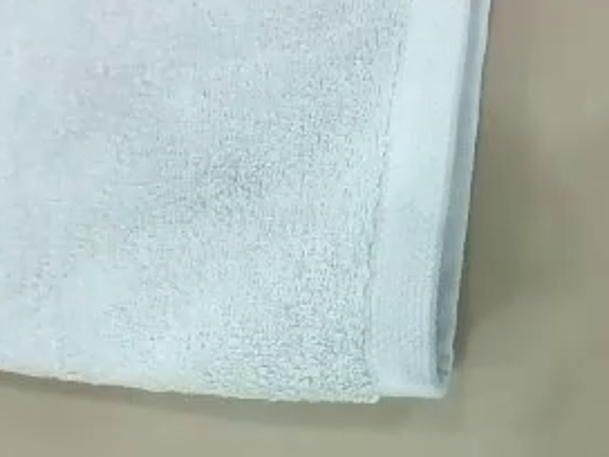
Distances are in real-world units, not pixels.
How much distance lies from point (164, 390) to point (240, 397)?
0.085 feet

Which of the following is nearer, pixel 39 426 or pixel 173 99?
pixel 173 99

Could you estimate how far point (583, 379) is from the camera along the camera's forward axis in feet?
0.708

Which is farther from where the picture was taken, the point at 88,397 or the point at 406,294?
the point at 88,397

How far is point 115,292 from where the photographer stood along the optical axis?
253mm

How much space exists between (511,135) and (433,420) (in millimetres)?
85

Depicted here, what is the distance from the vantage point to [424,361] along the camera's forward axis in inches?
8.88

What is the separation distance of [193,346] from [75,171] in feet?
0.220

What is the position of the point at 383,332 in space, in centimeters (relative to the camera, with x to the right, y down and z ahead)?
(2.2, 2.9, 22.9)

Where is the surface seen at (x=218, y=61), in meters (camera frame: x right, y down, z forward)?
(-0.026, -0.049, 0.236)

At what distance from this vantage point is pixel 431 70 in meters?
0.220

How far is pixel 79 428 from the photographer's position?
26.4 centimetres

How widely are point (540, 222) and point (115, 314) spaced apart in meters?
0.133

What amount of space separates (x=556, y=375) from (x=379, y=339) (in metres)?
0.051

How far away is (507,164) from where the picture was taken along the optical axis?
21.7 centimetres

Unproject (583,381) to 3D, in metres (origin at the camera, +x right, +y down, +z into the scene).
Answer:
(0.078, 0.042, 0.216)

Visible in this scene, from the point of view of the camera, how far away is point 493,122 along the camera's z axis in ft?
0.713

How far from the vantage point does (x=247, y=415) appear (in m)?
0.246

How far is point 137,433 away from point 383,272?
99mm

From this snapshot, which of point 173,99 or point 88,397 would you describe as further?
point 88,397

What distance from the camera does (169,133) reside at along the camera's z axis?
0.243m
